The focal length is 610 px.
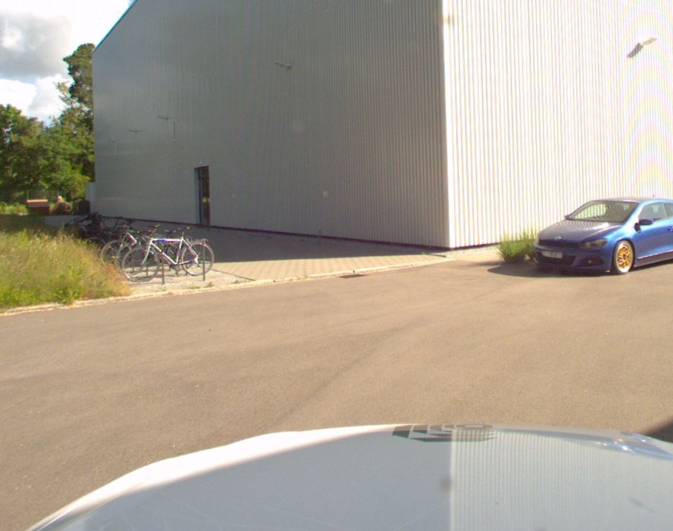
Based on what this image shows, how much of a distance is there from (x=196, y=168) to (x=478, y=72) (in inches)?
784

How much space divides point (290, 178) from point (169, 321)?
1449 centimetres

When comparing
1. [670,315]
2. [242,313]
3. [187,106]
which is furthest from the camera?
[187,106]

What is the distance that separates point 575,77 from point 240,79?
14.5 meters

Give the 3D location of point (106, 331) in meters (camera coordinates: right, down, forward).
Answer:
(-2.66, 0.73, 7.96)

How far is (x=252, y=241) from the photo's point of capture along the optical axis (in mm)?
22032

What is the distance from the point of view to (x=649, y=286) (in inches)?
366

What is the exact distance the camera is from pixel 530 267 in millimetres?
11696

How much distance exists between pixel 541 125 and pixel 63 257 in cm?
1173

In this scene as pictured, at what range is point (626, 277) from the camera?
1015cm

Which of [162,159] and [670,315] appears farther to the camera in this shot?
[162,159]

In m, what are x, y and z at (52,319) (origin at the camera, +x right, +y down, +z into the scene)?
(-3.80, 0.67, 9.30)

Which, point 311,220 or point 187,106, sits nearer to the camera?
point 311,220

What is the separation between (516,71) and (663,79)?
7.03 metres

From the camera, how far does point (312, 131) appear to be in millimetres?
20438

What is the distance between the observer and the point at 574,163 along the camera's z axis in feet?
54.7

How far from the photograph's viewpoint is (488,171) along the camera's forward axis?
1506 cm

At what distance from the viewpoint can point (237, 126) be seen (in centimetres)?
2646

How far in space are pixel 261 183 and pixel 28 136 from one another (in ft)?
234

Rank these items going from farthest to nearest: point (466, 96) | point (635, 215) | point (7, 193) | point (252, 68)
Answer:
1. point (7, 193)
2. point (252, 68)
3. point (466, 96)
4. point (635, 215)

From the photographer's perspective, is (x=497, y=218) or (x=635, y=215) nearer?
(x=635, y=215)

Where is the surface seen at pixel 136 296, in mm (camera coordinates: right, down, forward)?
(-3246, 458, 11068)

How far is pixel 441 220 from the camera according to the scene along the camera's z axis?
48.7 ft
